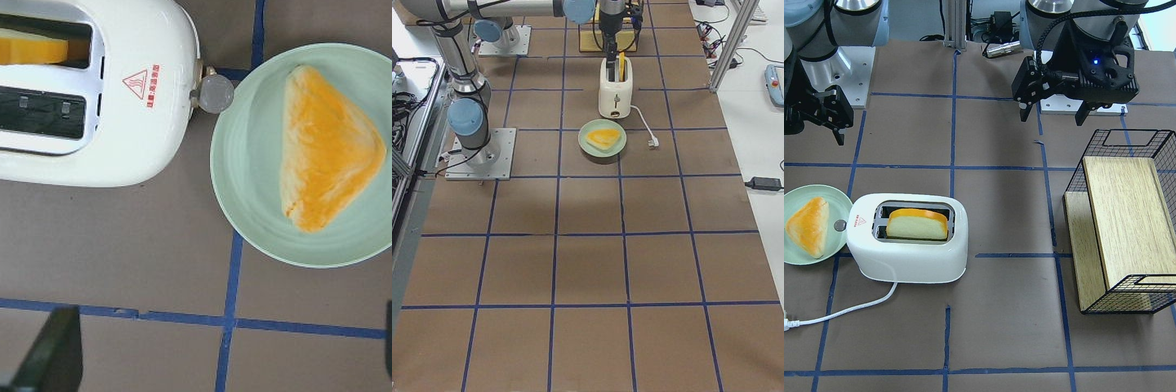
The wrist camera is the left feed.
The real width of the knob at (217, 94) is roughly 2 centimeters.
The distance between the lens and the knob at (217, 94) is 31 centimeters.
